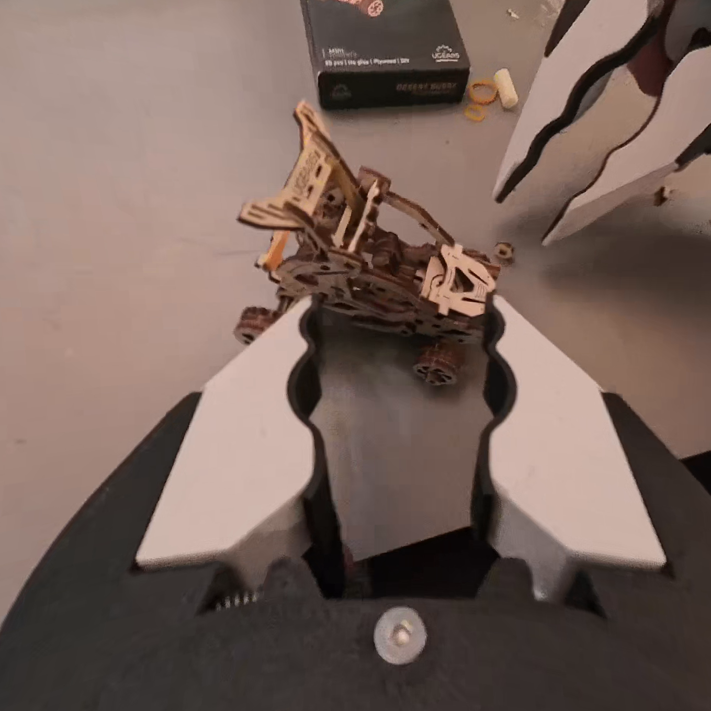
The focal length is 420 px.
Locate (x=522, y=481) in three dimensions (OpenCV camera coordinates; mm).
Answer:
(29, 21, 69)

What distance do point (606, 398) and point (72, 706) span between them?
0.311 feet

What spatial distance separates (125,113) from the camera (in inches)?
10.18

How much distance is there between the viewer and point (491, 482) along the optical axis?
2.74 inches

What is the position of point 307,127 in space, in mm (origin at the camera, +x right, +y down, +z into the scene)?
(-16, -83, 154)

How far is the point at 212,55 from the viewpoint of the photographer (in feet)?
0.904

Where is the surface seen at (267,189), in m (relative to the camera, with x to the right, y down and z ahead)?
(-0.046, -0.093, 0.241)

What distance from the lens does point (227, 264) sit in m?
0.225

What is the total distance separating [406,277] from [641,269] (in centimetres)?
14.8

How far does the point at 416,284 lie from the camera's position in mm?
177

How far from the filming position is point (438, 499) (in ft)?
0.602

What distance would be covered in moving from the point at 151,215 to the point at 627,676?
257 mm

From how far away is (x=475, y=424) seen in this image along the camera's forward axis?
0.194 m

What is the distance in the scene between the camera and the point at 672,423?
19.1 centimetres

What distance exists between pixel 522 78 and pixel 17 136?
0.308 metres

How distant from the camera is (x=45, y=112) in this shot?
0.258 meters
